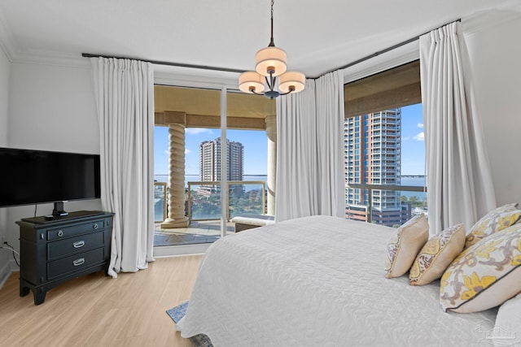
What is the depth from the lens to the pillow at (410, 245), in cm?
120.1
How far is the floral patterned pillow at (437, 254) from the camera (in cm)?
110.2
